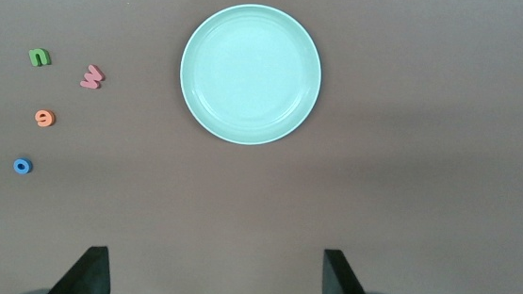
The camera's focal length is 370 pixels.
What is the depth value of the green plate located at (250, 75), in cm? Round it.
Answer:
The distance between the lens and the green plate located at (250, 75) is 54 centimeters.
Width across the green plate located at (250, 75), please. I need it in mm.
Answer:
The width across the green plate located at (250, 75) works out to 198 millimeters.
